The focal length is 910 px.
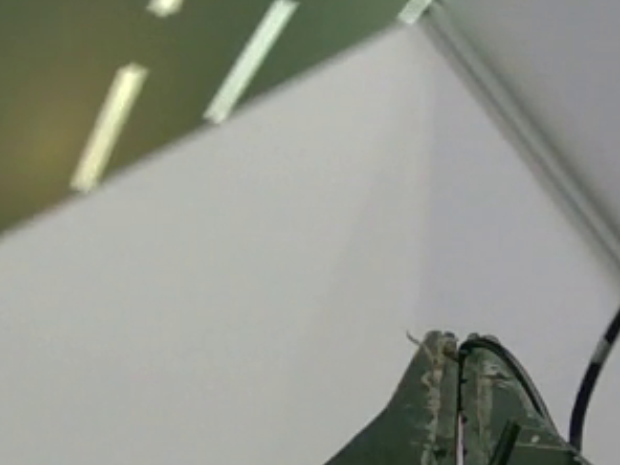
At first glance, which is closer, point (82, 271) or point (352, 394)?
point (82, 271)

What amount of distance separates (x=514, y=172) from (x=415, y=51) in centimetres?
18.0

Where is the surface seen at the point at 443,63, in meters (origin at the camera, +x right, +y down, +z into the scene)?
(0.158, -0.197, 1.051)

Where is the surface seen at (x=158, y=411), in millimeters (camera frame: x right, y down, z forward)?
(-119, 146, 765)

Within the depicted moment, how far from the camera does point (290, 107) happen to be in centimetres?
93.7

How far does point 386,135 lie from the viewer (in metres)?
0.976

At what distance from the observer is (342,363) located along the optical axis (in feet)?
2.786

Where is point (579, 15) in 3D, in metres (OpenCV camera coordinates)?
(0.287, -0.232, 0.935)

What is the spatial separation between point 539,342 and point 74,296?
472 millimetres

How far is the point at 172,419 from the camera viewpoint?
76.6 centimetres

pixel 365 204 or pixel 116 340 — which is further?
pixel 365 204

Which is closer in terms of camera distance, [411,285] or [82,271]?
[82,271]

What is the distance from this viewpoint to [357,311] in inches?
34.49

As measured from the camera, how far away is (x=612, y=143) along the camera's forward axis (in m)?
0.981

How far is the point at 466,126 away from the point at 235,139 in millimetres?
280

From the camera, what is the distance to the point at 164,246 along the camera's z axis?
2.707 feet

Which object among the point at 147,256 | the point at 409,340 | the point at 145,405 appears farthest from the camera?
the point at 409,340

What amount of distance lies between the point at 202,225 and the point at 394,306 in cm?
20.2

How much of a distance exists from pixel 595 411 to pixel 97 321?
0.521 meters

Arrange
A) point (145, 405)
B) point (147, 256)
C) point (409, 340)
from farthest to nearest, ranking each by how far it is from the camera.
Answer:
point (409, 340), point (147, 256), point (145, 405)

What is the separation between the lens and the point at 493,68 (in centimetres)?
105.6

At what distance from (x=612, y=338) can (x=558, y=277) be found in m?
0.091

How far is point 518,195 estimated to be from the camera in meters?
1.016
